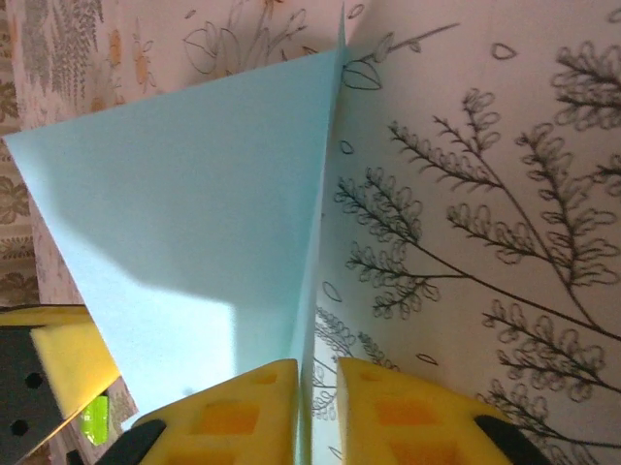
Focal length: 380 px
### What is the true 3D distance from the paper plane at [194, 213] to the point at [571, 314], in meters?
0.080

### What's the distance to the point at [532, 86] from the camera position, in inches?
2.4

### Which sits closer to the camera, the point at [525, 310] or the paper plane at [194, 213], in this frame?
point at [525, 310]

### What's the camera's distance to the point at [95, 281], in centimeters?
9.8

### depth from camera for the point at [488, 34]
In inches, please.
2.5

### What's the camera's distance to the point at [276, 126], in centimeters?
8.8

